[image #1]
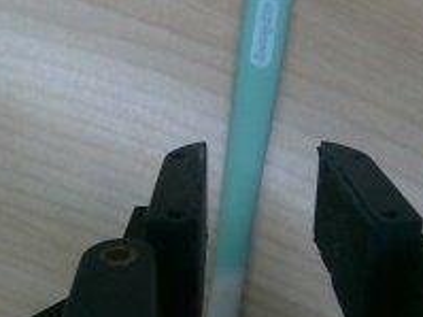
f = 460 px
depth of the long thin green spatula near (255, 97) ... 15 centimetres.
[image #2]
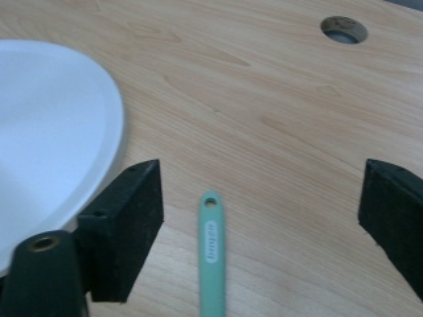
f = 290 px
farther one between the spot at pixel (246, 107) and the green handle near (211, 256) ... The spot at pixel (246, 107).
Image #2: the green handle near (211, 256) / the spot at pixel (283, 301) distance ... 5 centimetres.
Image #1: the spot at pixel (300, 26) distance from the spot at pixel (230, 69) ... 3 centimetres.
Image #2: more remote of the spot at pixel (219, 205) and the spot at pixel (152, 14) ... The spot at pixel (152, 14).
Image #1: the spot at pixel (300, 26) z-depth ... 16 centimetres.
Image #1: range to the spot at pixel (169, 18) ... 16 centimetres.
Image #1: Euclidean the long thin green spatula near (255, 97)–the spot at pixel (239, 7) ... 3 centimetres.
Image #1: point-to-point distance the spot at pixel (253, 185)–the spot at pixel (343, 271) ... 6 centimetres.
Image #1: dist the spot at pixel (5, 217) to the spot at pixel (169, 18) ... 8 centimetres.
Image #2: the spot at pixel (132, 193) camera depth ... 8 centimetres.
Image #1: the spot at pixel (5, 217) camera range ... 15 centimetres.
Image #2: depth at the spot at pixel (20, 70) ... 24 centimetres.
